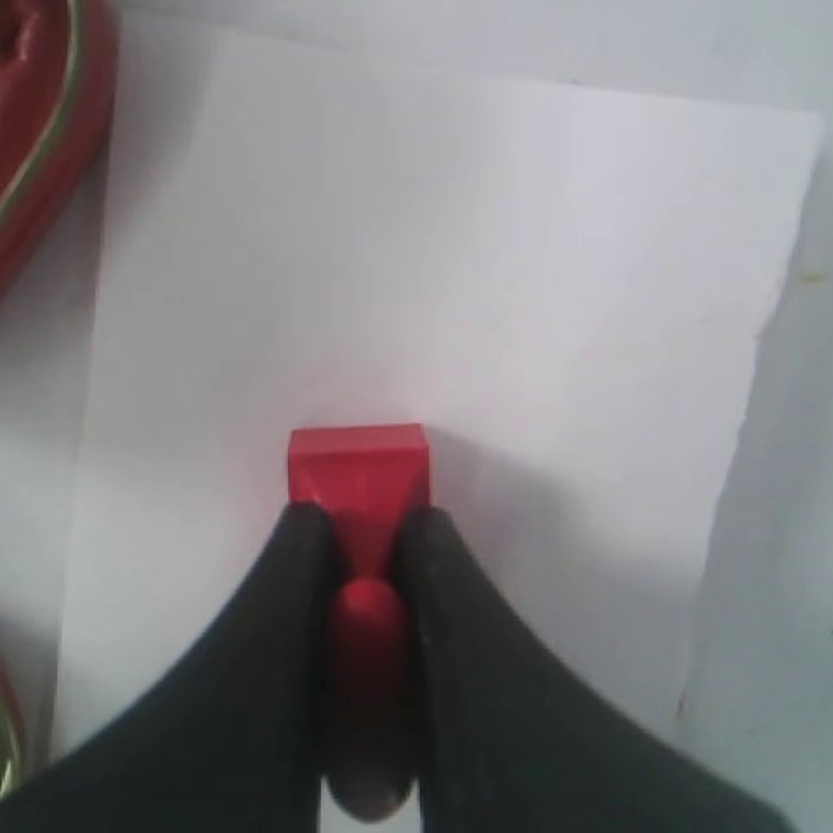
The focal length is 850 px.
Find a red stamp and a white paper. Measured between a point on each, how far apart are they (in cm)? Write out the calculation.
Red stamp: pixel (356, 465), depth ≈ 11.9 cm
White paper: pixel (498, 280), depth ≈ 12.6 cm
Difference in the image plane ≈ 3.4 cm
Depth difference = 12.6 - 11.9 = 0.7 cm
Total distance = sqrt(difference in the image plane^2 + depth difference^2) = sqrt(3.4^2 + 0.7^2) = 3.5 cm
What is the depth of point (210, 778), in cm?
6.5
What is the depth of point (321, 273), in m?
0.126
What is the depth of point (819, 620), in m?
0.138
